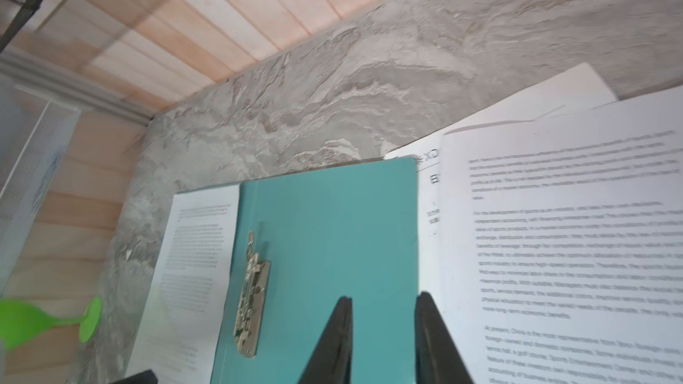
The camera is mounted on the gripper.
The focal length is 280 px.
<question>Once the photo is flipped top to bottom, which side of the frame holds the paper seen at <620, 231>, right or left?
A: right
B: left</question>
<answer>A</answer>
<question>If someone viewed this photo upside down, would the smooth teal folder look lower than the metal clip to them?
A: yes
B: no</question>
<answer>A</answer>
